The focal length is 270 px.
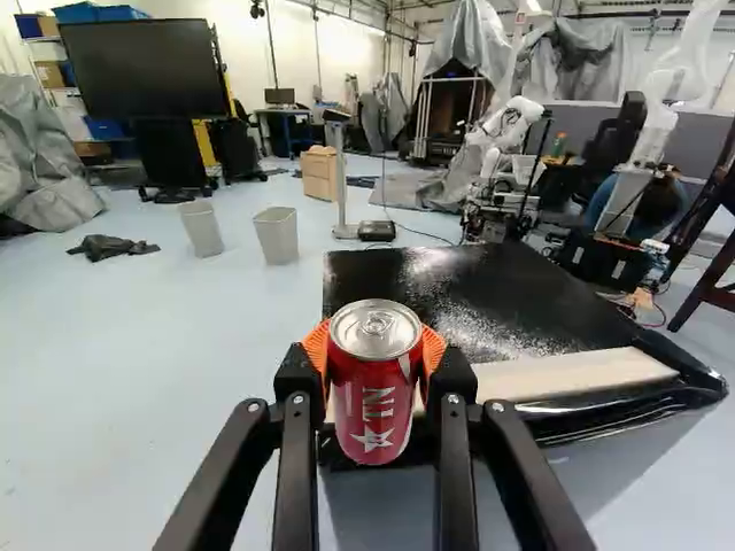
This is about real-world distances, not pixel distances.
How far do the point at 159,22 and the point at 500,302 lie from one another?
414.4 cm

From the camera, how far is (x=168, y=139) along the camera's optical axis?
3.279 meters

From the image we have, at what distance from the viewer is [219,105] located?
300.7cm

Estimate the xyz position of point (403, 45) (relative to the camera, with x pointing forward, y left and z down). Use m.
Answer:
(7.635, -0.727, -6.811)

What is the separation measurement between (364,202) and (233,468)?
12.256 ft

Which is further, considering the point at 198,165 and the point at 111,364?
the point at 198,165

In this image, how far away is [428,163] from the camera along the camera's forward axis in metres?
5.595

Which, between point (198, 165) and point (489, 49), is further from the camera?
point (489, 49)

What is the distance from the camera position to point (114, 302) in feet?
5.519

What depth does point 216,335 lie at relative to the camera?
1473 millimetres

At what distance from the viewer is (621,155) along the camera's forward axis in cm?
193.9

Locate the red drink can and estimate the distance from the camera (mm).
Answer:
[371,414], 173 mm

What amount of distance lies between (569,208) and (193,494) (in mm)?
3564

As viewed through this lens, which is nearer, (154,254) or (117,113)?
(154,254)

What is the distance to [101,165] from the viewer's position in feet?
13.322

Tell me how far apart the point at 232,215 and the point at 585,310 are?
345.3cm

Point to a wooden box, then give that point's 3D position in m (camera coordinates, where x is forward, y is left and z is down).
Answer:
(319,175), at (3.509, 0.741, -1.435)

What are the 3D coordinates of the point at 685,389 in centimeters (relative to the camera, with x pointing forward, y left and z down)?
(31.5, -36.5, 12.2)

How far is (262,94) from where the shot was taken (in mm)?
6127
